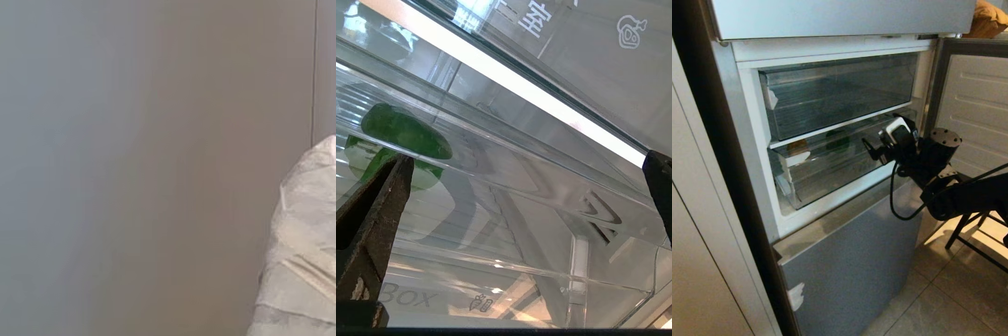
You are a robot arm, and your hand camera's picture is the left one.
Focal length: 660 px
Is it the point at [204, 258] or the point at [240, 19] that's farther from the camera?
the point at [204, 258]

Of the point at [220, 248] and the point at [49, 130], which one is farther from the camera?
the point at [220, 248]

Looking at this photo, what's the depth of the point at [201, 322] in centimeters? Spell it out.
forty-five centimetres

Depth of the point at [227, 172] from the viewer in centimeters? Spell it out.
thirty-nine centimetres

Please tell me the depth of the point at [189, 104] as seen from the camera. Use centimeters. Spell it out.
thirty-four centimetres

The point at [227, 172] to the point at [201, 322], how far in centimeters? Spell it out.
twelve centimetres

